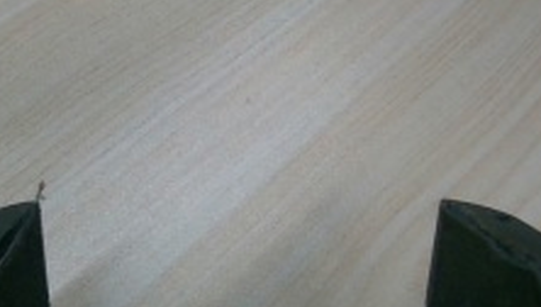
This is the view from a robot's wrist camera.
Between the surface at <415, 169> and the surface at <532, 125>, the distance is 4 cm.
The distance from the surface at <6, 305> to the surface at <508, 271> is 7 cm.
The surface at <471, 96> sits 16 cm from the camera.
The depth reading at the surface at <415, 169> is 14 cm.
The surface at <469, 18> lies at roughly 17 cm from the camera.
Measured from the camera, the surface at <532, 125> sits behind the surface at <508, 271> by 8 cm.
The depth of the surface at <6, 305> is 7 cm.
